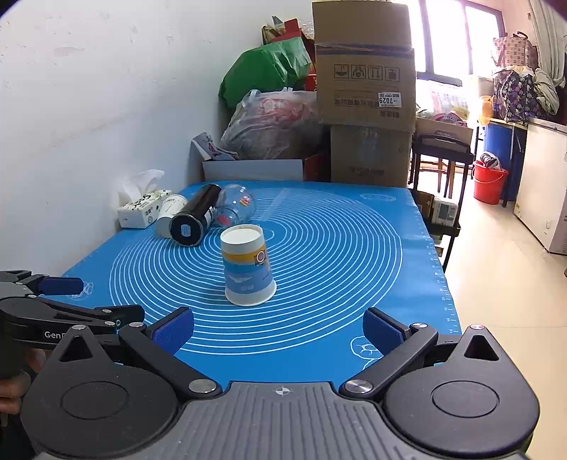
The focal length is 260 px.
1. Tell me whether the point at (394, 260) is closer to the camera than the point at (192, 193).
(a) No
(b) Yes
b
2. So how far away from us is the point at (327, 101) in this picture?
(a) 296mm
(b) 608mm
b
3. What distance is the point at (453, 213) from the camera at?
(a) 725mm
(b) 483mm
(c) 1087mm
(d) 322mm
a
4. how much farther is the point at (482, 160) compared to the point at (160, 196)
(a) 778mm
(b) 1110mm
b
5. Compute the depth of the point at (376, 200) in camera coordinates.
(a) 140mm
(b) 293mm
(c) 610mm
c
